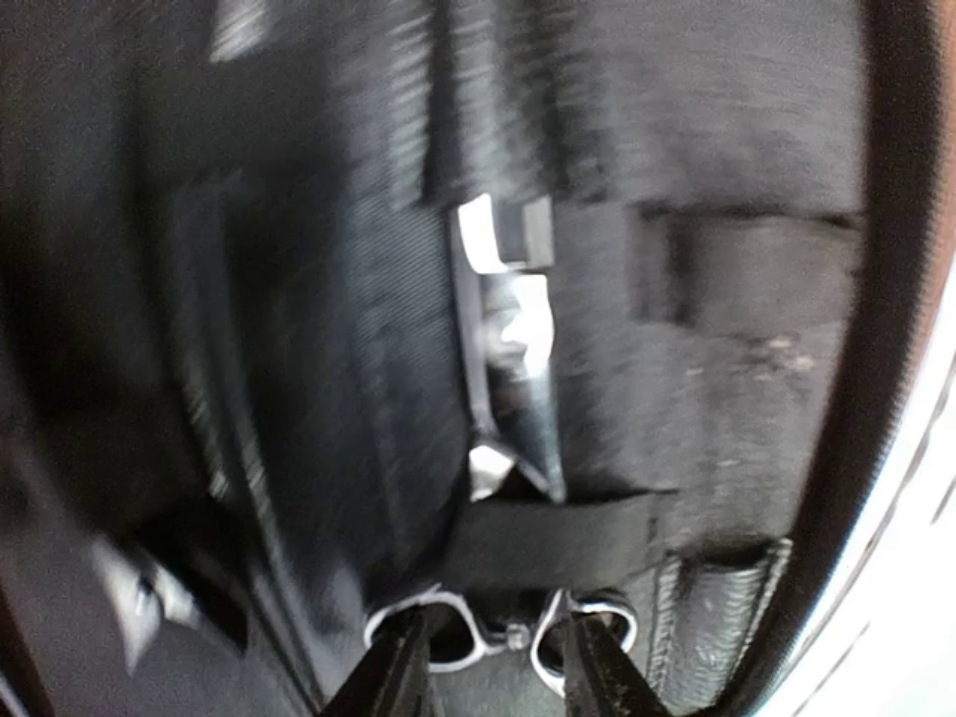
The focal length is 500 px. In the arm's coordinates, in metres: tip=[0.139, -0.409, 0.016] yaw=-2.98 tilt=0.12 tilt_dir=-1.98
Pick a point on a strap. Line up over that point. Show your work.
Strap: pixel (510, 544)
Spot straight below the gripper: (495, 634)
Gap right in the image ≈ 0.003 m
Gap up in the image ≈ 0.023 m
Image right, in the arm's axes = (cos(yaw), sin(yaw)) = (cos(-2.98), sin(-2.98)) = (-0.987, -0.161)
Image up, in the arm's axes = (-sin(yaw), cos(yaw)) = (0.161, -0.987)
Move = gap right · image right + gap up · image up = 0.003 · (-0.987, -0.161) + 0.023 · (0.161, -0.987) = (0.001, -0.023) m
Goal = tip + move = (0.139, -0.409) + (0.001, -0.023) = (0.140, -0.432) m
Distance to move = √(0.001² + (-0.023)²) = 0.023 m
Lined up already (within 0.02 m)? 0.023 ≥ 0.02, so no
